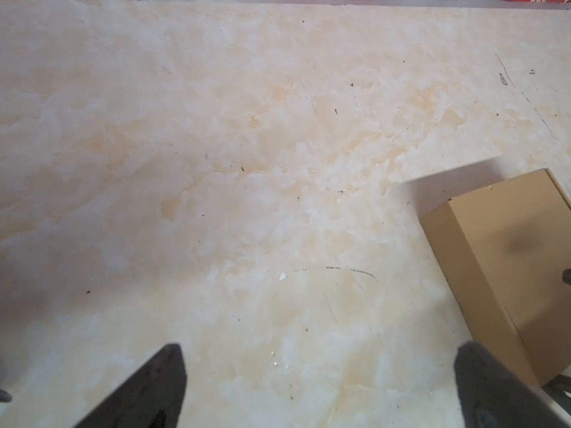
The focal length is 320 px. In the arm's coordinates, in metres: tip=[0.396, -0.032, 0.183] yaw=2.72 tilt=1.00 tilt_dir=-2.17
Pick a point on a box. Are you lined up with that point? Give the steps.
Box: pixel (506, 235)
Spot straight below the gripper: (261, 369)
Gap right in the image ~ 0.215 m
Gap up in the image ~ 0.100 m
Image right, in the arm's axes = (cos(yaw), sin(yaw)) = (cos(2.72), sin(2.72)) = (-0.912, 0.409)
Image up, in the arm's axes = (-sin(yaw), cos(yaw)) = (-0.409, -0.912)
Move = gap right * image right + gap up * image up = 0.215 * (-0.912, 0.409) + 0.100 * (-0.409, -0.912) = (-0.237, -0.003) m
New position = tip + move = (0.396, -0.032) + (-0.237, -0.003) = (0.159, -0.035) m
Distance to move = sqrt((-0.237)**2 + (-0.003)**2) = 0.237 m
Lined up (within 0.02 m)? 0.237 >= 0.02, so no
